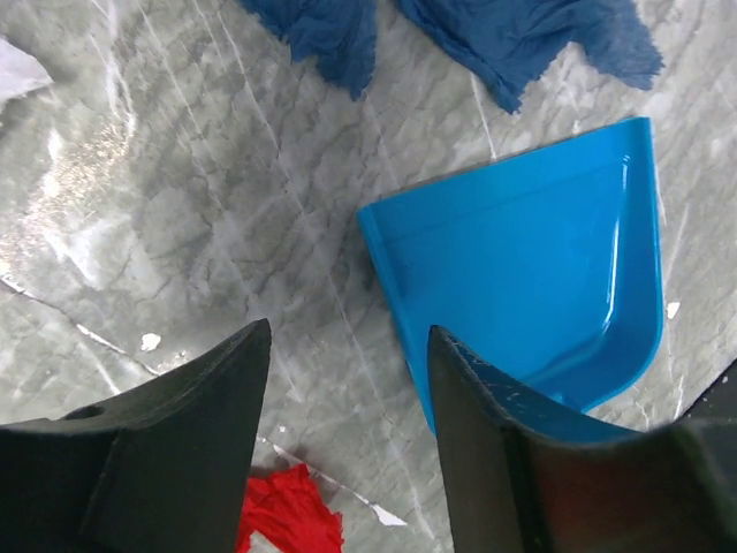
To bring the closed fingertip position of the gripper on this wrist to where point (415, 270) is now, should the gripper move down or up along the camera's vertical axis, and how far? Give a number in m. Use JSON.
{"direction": "up", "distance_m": 0.021}

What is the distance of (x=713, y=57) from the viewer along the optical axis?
0.614ft

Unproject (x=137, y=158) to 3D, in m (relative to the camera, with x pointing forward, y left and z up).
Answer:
(0.132, 0.068, 0.036)

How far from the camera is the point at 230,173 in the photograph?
0.142m

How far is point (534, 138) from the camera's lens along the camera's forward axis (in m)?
0.173

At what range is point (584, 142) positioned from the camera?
0.178 meters

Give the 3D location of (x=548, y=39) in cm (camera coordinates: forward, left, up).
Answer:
(15.6, -6.4, 8.4)

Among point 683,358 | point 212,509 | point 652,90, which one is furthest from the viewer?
point 683,358

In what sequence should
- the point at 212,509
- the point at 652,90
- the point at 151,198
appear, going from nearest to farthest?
the point at 212,509 → the point at 151,198 → the point at 652,90

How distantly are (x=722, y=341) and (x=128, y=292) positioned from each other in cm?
30.3

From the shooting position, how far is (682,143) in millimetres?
197

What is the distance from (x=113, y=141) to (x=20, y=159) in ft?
0.080

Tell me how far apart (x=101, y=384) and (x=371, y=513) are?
132 millimetres

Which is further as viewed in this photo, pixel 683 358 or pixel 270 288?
pixel 683 358

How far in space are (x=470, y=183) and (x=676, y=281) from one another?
0.447 ft

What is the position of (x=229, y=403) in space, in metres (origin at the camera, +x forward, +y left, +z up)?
(0.108, 0.033, -0.030)

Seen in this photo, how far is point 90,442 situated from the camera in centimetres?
5.6

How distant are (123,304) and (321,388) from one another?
0.256ft

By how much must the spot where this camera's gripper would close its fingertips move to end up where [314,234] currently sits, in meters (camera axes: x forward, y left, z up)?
(0.008, 0.012, 0.033)

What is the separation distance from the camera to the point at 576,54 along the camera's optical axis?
16.7cm

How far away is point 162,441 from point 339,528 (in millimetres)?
131

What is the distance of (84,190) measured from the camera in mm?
130

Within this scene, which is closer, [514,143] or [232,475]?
[232,475]

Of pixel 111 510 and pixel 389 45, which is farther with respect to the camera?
pixel 389 45

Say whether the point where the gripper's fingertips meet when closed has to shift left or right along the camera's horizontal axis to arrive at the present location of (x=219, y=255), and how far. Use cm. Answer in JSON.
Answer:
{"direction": "left", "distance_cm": 4.3}

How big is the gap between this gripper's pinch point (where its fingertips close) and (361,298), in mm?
24

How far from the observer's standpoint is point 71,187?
129mm
